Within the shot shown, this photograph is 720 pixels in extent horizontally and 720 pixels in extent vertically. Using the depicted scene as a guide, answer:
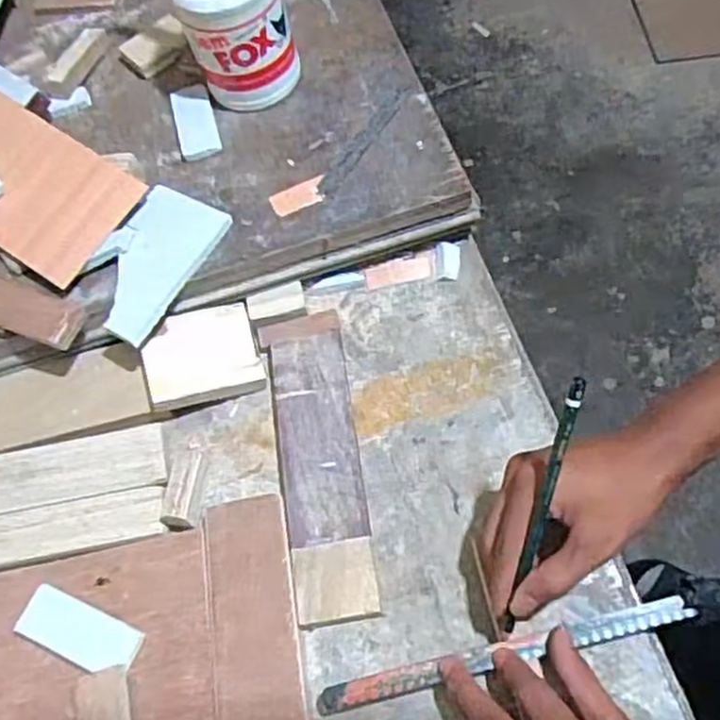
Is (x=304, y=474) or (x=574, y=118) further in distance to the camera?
(x=574, y=118)

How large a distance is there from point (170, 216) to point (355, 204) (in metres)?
0.138

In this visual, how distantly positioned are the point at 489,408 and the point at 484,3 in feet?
5.332

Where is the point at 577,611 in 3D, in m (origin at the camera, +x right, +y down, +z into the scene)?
(0.131, 0.150, 0.440)

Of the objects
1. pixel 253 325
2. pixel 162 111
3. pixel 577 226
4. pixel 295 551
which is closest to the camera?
pixel 295 551

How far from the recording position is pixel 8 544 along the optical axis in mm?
490

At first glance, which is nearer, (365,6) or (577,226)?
(365,6)

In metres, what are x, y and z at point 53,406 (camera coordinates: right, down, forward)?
(-0.220, 0.032, 0.530)

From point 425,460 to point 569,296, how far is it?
1.022 meters

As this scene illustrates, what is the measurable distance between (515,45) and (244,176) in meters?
1.424

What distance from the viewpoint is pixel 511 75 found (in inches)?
67.22

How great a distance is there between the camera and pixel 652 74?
1648 millimetres

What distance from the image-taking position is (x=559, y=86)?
1.671 m

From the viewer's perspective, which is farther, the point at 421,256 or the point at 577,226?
the point at 577,226

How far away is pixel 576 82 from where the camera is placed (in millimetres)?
1668

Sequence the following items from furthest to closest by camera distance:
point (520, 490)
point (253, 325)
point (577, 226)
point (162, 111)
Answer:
point (577, 226)
point (162, 111)
point (253, 325)
point (520, 490)

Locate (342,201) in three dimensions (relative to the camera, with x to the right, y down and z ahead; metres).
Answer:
(-0.013, -0.118, 0.534)

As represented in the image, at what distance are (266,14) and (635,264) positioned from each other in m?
1.109

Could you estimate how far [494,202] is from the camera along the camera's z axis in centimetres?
154.8

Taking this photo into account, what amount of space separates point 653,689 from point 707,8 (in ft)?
5.864

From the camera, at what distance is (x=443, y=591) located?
1.507 feet

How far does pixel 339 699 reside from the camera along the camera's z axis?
426 millimetres

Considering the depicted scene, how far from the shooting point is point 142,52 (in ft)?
2.043
